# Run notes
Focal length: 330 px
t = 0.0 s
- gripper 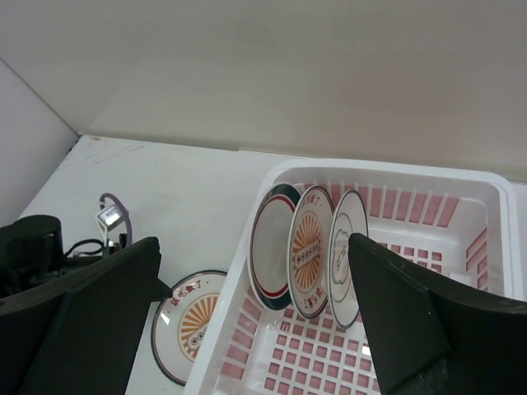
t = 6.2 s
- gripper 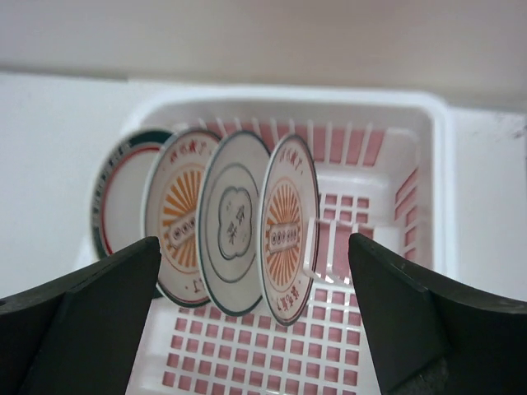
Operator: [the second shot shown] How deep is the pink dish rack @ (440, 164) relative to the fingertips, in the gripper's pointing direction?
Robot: Roughly 4.4 inches.
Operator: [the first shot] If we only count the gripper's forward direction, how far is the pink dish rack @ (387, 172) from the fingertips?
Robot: Roughly 8.9 inches.
